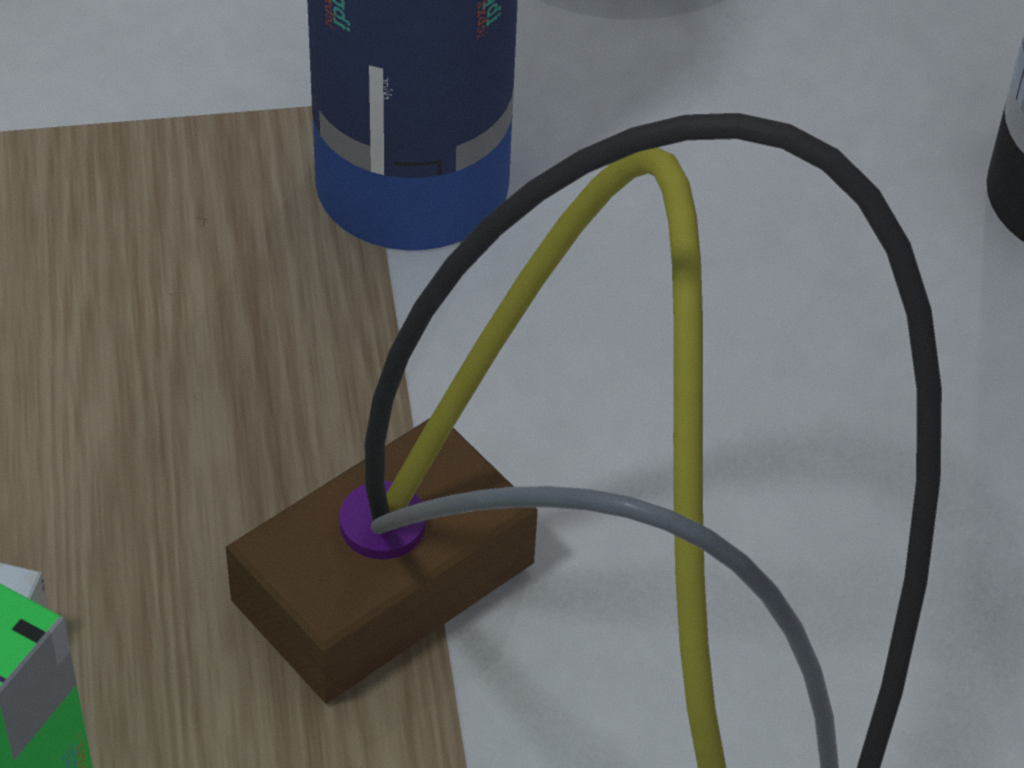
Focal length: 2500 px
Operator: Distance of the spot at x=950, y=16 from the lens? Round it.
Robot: approx. 105 cm
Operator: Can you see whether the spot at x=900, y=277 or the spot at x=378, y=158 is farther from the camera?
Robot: the spot at x=378, y=158
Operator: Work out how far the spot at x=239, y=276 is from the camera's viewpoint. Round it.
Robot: approx. 94 cm
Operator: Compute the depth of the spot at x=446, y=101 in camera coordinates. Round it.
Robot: approx. 90 cm
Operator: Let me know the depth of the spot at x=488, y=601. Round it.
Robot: approx. 86 cm
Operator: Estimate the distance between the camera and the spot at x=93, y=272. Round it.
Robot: approx. 94 cm
